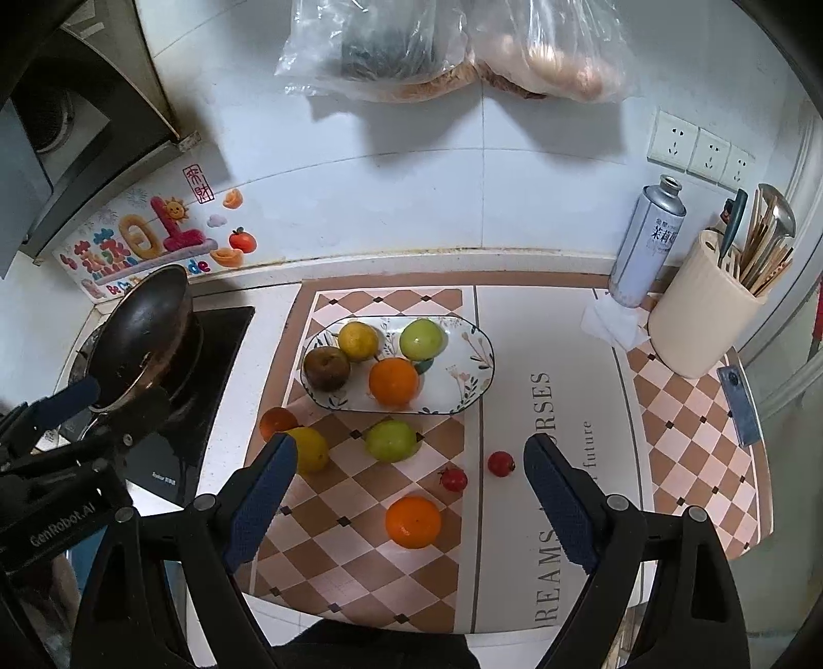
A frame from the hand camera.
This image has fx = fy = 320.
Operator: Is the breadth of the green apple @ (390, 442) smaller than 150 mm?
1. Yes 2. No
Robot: 1
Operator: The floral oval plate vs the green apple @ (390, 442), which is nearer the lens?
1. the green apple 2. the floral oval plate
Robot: 1
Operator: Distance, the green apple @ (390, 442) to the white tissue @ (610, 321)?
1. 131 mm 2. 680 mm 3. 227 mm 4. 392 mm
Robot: 4
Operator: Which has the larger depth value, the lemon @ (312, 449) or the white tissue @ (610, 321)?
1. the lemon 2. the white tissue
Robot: 2
